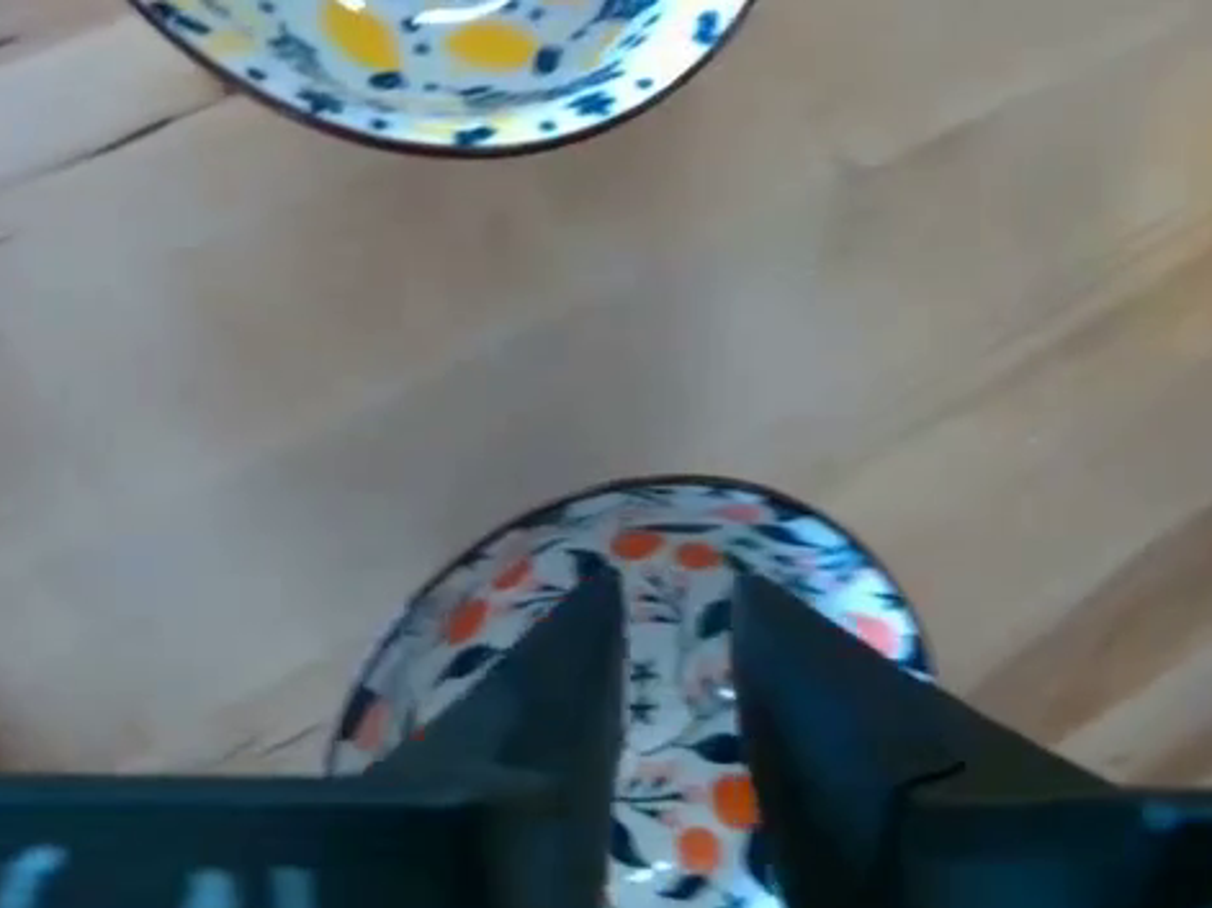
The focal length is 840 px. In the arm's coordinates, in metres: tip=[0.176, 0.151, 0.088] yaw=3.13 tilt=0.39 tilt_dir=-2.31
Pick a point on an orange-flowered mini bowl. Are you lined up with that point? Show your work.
Orange-flowered mini bowl: pixel (675, 528)
Where the gripper would land: (602, 557)
Gap right in the picture ~ 0.014 m
Gap up in the picture ~ 0.005 m
Picture right, in the arm's axes = (cos(yaw), sin(yaw)) = (cos(3.13), sin(3.13)) = (-1.000, 0.012)
Picture up, in the arm's axes = (-sin(yaw), cos(yaw)) = (-0.012, -1.000)
Move = gap right * picture right + gap up * picture up = 0.014 * (-1.000, 0.012) + 0.005 * (-0.012, -1.000) = (-0.014, -0.005) m
Goal = tip + move = (0.176, 0.151) + (-0.014, -0.005) = (0.162, 0.146) m
Length of the move = sqrt((-0.014)**2 + (-0.005)**2) = 0.015 m
Lined up (within 0.02 m)? 0.015 < 0.02, so yes
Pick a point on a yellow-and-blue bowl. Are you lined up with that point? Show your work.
Yellow-and-blue bowl: pixel (474, 78)
Where the gripper would land: (602, 557)
Gap right in the picture ~ -0.019 m
Gap up in the picture ~ 0.100 m
Picture right, in the arm's axes = (cos(yaw), sin(yaw)) = (cos(3.13), sin(3.13)) = (-1.000, 0.012)
Picture up, in the arm's axes = (-sin(yaw), cos(yaw)) = (-0.012, -1.000)
Move = gap right * picture right + gap up * picture up = -0.019 * (-1.000, 0.012) + 0.100 * (-0.012, -1.000) = (0.018, -0.100) m
Goal = tip + move = (0.176, 0.151) + (0.018, -0.100) = (0.194, 0.051) m
Length of the move = sqrt(0.018**2 + (-0.100)**2) = 0.102 m
Lined up (within 0.02 m)? 0.102 >= 0.02, so no
